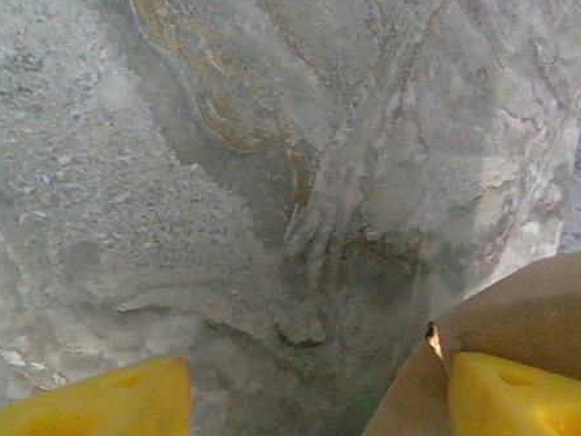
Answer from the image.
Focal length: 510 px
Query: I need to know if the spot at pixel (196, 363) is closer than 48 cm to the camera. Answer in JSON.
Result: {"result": true}
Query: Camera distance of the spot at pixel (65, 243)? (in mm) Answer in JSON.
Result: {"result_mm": 164}
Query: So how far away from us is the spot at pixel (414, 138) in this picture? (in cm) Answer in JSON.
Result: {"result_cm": 29.0}
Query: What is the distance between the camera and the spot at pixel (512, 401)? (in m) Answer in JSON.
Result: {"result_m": 0.070}
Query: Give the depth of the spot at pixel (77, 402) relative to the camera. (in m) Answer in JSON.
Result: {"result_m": 0.074}
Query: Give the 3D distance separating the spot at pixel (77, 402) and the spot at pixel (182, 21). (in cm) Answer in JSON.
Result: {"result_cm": 13.9}
